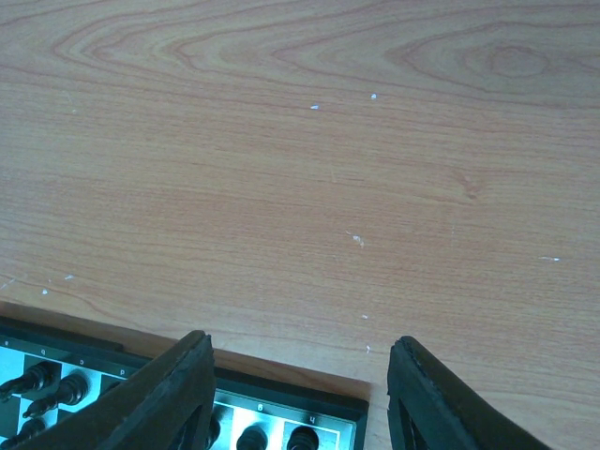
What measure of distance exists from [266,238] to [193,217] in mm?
52

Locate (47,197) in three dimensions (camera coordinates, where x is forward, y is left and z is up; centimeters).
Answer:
(26.6, 18.5, 2.0)

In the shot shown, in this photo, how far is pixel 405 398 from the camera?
0.260ft

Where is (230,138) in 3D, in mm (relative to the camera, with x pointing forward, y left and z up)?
(235, 45, 55)

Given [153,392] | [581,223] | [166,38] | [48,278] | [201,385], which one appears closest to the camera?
[153,392]

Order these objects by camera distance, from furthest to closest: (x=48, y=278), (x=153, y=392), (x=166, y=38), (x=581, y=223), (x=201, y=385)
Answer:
(x=48, y=278)
(x=166, y=38)
(x=581, y=223)
(x=201, y=385)
(x=153, y=392)

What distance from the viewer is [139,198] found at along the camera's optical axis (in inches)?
9.83

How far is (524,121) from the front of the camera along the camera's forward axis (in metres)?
0.198

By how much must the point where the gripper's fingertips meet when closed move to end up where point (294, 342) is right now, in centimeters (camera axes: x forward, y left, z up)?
(13.3, 0.5, -4.0)

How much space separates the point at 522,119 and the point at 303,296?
160mm

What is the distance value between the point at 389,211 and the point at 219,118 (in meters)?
0.122

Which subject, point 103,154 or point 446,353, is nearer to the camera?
point 446,353

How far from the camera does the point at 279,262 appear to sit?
0.229 m

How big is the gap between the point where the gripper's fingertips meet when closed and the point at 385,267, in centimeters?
13.0

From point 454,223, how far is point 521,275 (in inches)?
1.79

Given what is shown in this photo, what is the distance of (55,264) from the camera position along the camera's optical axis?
26.6 centimetres

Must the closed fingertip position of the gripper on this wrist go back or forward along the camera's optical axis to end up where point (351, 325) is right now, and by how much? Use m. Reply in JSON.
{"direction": "forward", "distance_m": 0.126}

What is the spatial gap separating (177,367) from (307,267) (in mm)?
158

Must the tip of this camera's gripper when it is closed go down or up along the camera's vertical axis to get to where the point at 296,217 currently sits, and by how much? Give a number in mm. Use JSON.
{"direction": "up", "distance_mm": 38}

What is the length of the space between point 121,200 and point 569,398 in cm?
29.7

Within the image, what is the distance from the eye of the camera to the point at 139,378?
6.5 centimetres

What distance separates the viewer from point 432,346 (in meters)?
0.211

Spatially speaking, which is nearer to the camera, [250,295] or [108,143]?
[250,295]

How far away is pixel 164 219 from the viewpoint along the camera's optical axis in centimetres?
24.6

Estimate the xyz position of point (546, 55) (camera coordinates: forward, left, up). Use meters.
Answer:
(0.195, -0.132, 0.091)

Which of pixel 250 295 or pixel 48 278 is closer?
pixel 250 295

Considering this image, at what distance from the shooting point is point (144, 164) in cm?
24.8
